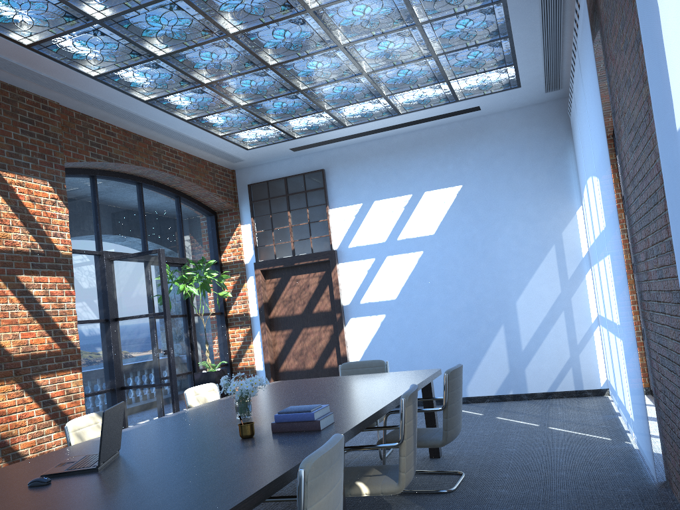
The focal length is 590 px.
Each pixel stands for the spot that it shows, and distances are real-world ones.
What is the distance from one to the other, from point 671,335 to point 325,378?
349cm

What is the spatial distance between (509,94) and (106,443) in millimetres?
6538

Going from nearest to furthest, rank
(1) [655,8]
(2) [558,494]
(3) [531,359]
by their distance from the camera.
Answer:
(1) [655,8]
(2) [558,494]
(3) [531,359]

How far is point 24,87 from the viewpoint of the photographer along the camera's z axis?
579 centimetres

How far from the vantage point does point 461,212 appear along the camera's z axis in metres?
8.38

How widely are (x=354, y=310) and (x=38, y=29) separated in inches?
217

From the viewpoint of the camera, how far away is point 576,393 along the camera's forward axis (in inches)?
307

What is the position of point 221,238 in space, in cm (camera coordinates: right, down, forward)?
(-195, -66, 966)

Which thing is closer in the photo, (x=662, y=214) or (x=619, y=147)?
(x=662, y=214)

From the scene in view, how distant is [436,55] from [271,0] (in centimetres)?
209

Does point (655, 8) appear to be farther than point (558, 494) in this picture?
No

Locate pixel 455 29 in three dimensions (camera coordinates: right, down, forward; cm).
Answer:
(111, -238, 563)

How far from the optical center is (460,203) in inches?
330

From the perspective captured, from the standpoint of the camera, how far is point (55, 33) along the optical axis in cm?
489

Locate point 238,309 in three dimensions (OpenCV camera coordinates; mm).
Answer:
(-1650, 496, 9525)

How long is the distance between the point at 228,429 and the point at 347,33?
3788mm

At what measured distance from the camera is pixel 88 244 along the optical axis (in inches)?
277

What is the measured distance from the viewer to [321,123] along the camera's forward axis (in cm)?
787

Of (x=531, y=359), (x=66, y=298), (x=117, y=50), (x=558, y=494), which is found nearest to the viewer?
(x=558, y=494)

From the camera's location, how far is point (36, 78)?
5.59m

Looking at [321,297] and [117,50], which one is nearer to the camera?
[117,50]

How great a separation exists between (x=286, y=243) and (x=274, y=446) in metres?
6.50

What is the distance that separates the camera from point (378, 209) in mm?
8804
